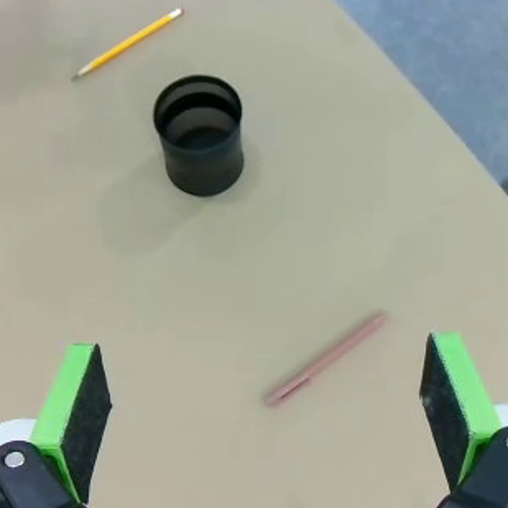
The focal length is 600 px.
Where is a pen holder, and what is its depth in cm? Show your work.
Position in the image: (198, 110)
Edge pixels: (196, 76), (200, 194)
Size in pixels = sqrt((200 - 196)^2 + (194 - 76)^2) = 118 px
True size ≈ 11.8 cm
Depth = focal length * true size / size in pixels = 600 * 11.8 / 118 = 60.0 cm
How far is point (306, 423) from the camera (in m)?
0.514
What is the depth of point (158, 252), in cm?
58.4
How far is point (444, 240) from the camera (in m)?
0.588
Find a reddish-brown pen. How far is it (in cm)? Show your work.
Position in the image: (374, 324)
Edge pixels: (266, 405), (385, 314)
Size in pixels = sqrt((385 - 266)^2 + (405 - 314)^2) = 150 px
True size ≈ 14.0 cm
Depth = focal length * true size / size in pixels = 600 * 14.0 / 150 = 56.0 cm
